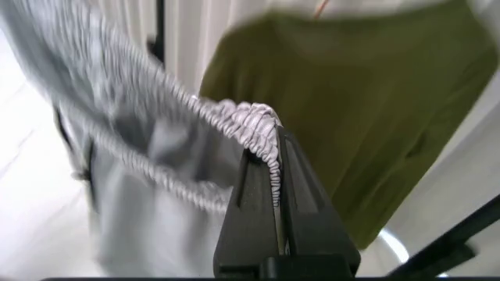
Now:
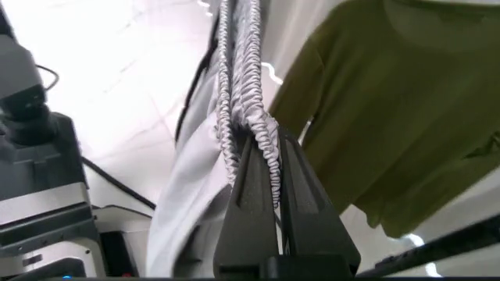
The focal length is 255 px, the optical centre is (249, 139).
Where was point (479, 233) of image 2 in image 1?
[450, 255]
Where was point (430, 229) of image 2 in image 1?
[392, 227]
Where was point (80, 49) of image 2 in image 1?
out of view
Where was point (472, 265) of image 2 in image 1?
hidden
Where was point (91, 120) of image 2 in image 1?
out of view
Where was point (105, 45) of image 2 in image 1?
out of view
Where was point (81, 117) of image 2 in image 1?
out of view
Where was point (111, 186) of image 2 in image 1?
out of view
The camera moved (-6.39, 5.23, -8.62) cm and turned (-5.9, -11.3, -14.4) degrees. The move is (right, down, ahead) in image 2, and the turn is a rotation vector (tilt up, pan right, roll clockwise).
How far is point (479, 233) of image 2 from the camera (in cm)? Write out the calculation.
Match in image 1: (450, 255)
Lens distortion: small
With the camera's turn undone = (450, 255) rotated by (5.9, 11.3, 14.4) degrees = (492, 301)
Parallax in y = 301 − 233 = 68 px
Pixels from centre = 301 − 139 = 162 px
Depth = (focal length × move down − pixels from centre × move ahead) ÷ parallax = (255 × 5.23 − 162 × (-8.62)) ÷ 68 = (1333.65 − (-1396.44)) ÷ 68 = 2730.09 ÷ 68 = 40.1 cm
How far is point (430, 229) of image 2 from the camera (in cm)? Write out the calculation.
Match in image 1: (392, 227)
Lens distortion: small
With the camera's turn undone = (392, 227) rotated by (5.9, 11.3, 14.4) degrees = (432, 250)
Parallax in y = 250 − 229 = 21 px
Pixels from centre = 250 − 139 = 111 px
Depth = (focal length × move down − pixels from centre × move ahead) ÷ parallax = (255 × 5.23 − 111 × (-8.62)) ÷ 21 = (1333.65 − (-956.82)) ÷ 21 = 2290.47 ÷ 21 = 109.1 cm
